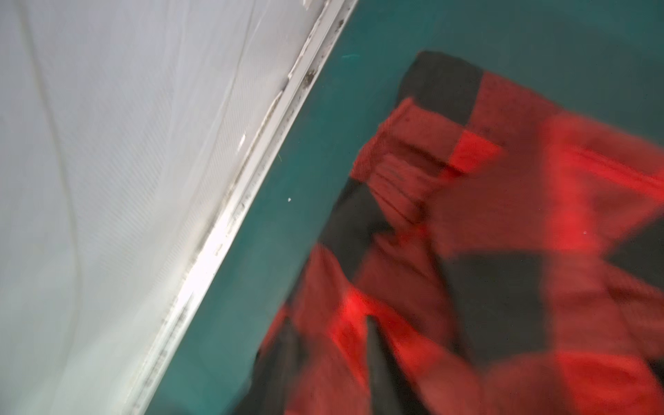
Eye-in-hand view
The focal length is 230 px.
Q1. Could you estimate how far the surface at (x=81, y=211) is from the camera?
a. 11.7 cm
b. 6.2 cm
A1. a. 11.7 cm

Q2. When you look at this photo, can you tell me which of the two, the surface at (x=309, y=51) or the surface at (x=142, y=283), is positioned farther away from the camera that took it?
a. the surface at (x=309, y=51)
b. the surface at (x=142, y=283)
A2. b. the surface at (x=142, y=283)

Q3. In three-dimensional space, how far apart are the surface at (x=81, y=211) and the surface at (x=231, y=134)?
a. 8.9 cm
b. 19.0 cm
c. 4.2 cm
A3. a. 8.9 cm

